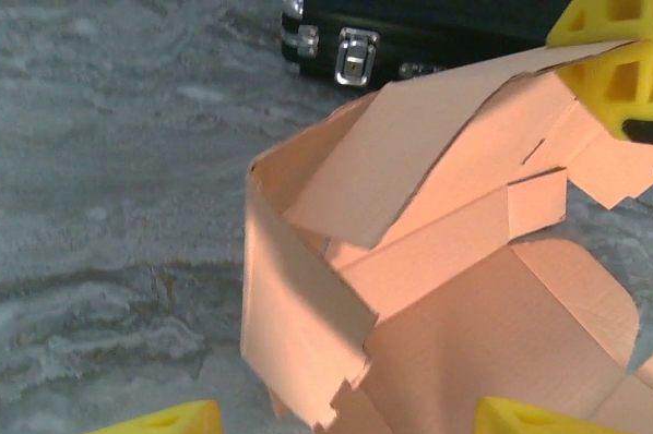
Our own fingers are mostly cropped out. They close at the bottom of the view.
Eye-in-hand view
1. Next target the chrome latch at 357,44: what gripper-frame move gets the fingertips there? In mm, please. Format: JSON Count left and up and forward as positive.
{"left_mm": -8, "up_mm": 81, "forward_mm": 245}
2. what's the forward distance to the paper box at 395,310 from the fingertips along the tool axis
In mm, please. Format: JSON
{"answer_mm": 131}
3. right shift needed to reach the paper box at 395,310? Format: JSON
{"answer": true}
